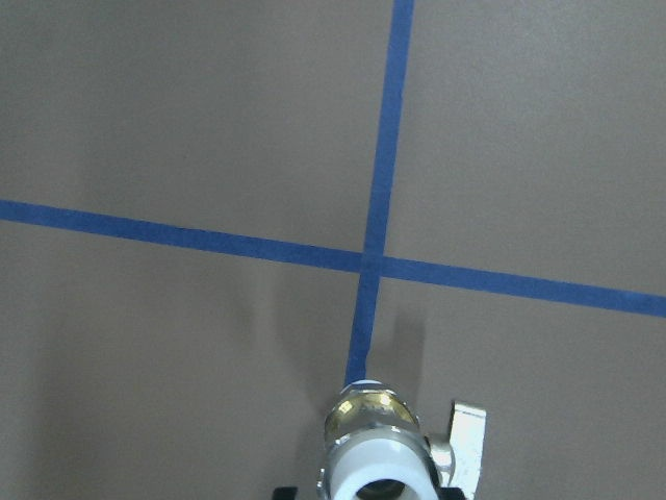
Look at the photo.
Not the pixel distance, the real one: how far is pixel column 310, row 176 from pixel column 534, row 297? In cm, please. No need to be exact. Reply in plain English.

It comes to 12 cm.

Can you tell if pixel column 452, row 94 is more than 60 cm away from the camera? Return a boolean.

false

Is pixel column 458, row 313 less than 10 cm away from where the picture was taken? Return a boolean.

false

